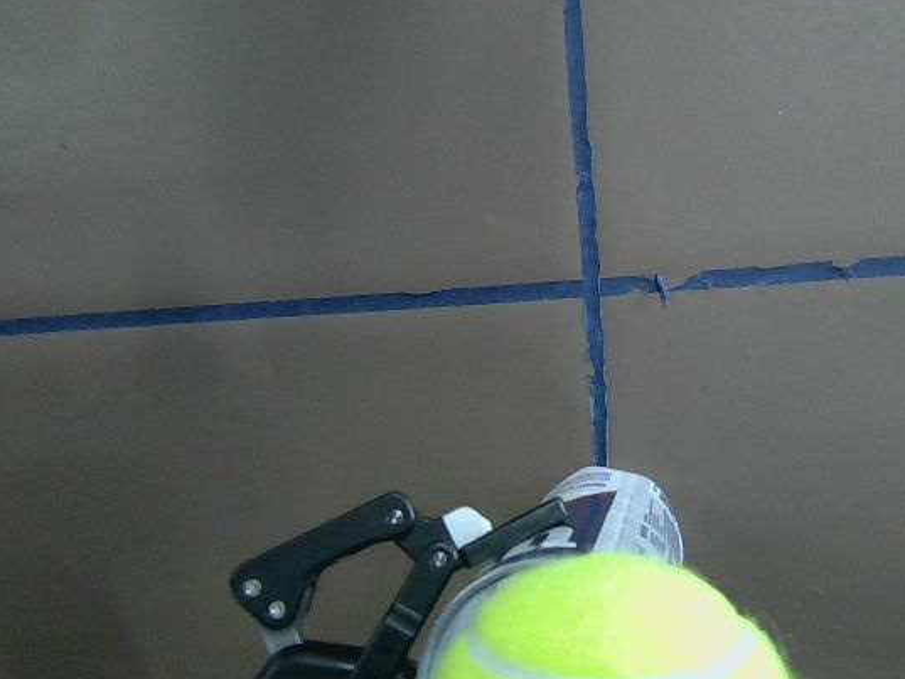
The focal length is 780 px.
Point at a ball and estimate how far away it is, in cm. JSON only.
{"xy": [594, 644], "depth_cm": 14.5}
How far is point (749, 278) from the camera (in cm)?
41.1
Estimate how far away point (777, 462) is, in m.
0.406
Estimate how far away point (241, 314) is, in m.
0.460
